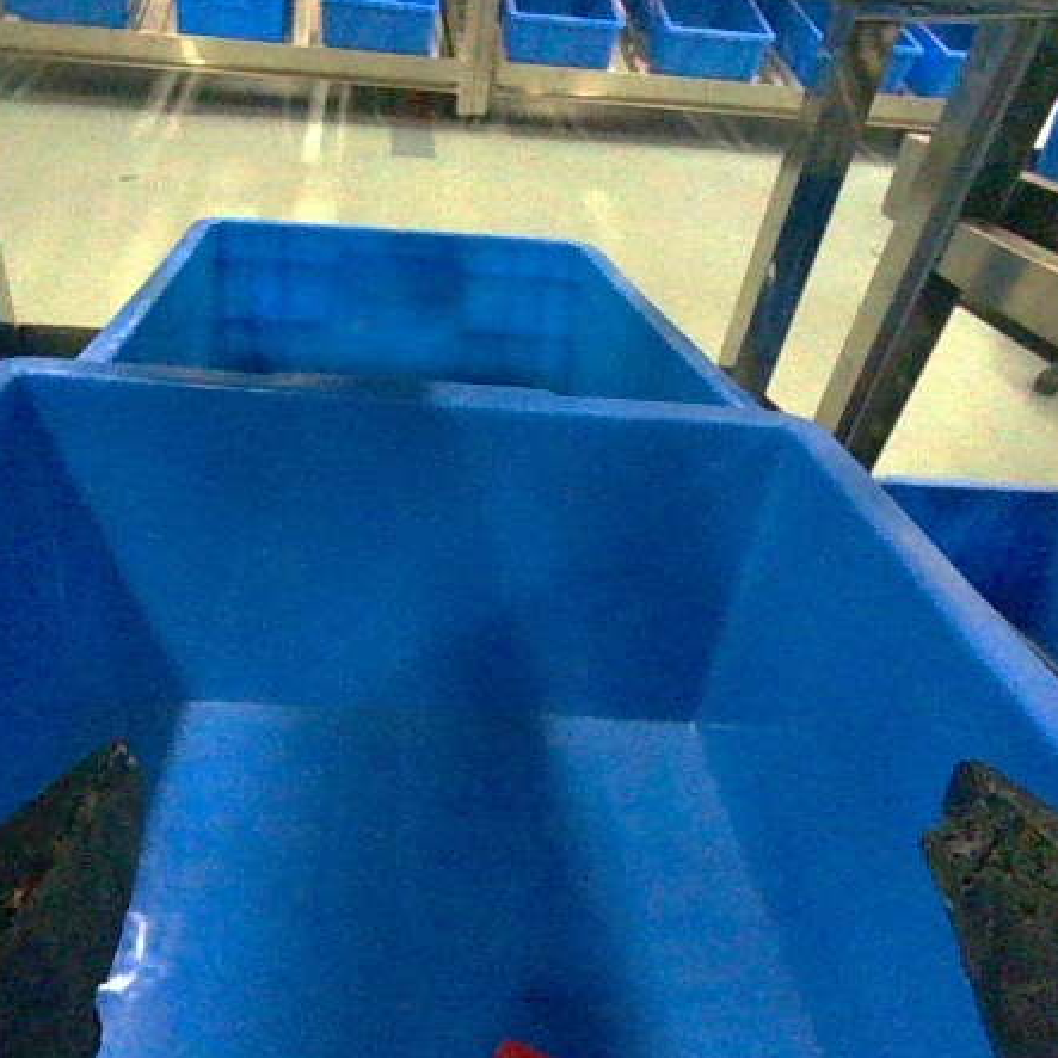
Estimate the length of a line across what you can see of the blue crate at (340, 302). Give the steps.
Actual size ≈ 34.5 cm
Opposite edges: (141, 289), (673, 325)
Apparent size = √((673 − 141)² + (325 − 289)²) = 533 px
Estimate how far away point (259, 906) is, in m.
0.384
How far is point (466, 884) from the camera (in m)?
0.404
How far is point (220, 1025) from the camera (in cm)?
34.0
